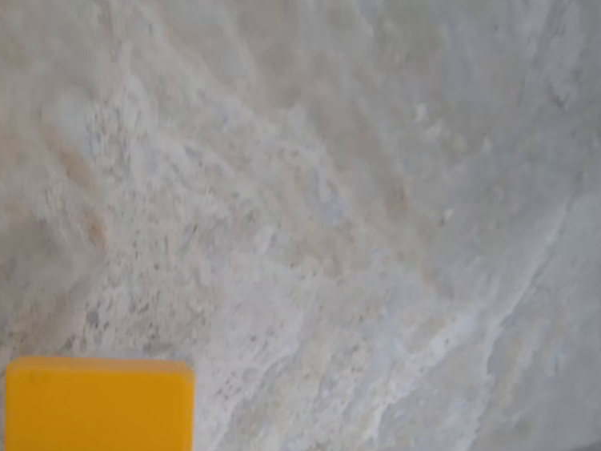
farthest of the table at pixel column 267, row 151 and the spot at pixel column 101, row 433:
the table at pixel column 267, row 151
sensor-to-spot at pixel column 346, row 189 distance:
0.141 meters
viewer distance to the spot at pixel column 554, row 276:
0.184 meters
the spot at pixel column 219, row 153 depth value:
0.121 meters
camera-to-spot at pixel column 546, row 291 distance:
0.183 meters
the spot at pixel column 306, row 426 depth from viewpoint:
0.137 meters
the spot at pixel column 77, row 321 distance from viewpoint:
0.102 meters
